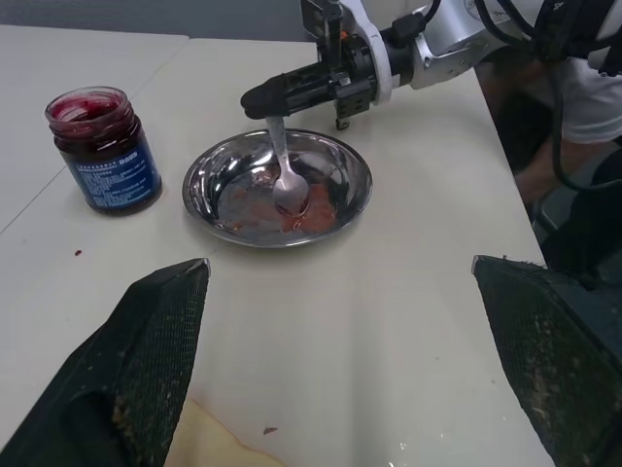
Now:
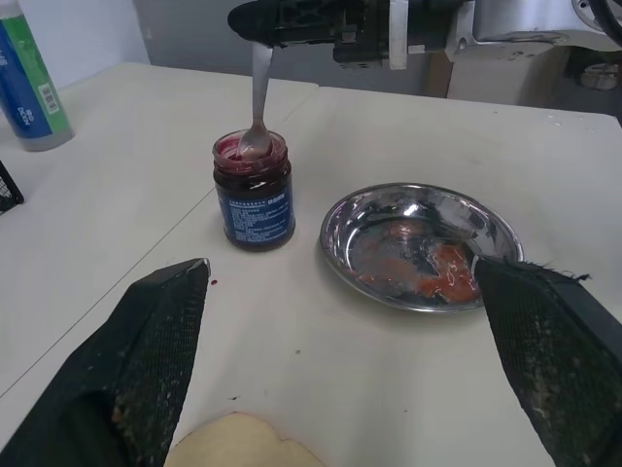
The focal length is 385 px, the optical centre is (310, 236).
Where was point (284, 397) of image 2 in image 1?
hidden
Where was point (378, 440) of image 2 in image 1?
[246, 367]
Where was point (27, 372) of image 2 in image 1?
out of view
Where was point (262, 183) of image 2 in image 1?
[111, 143]
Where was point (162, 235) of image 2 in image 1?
[14, 214]
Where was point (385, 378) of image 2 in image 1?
[252, 313]
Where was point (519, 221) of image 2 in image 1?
[377, 154]
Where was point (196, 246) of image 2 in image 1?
[55, 220]
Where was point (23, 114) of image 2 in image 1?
out of view
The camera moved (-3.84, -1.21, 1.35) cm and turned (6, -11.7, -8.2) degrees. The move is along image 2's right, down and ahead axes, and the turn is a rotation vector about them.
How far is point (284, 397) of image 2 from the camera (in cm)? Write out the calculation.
Match in image 1: hidden, so can't triangulate
Depth by eye ~ 21.1 cm
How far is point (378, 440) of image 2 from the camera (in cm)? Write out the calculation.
Match in image 1: (246, 367)
Lens distortion: small
Without the rotation = (246, 367) rotated by (-6, 11.7, 8.2) degrees = (303, 406)
Shift in x = 303 - 378 = -75 px
Pixels from centre = 303 - 310 = -7 px
Depth = (focal length * move right - pixels from centre * move ahead) / shift = (385 * (-3.84) - (-7) * 1.35) / (-75) = (-1478.4 - (-9.45)) / (-75) = -1468.95 / (-75) = 19.6 cm
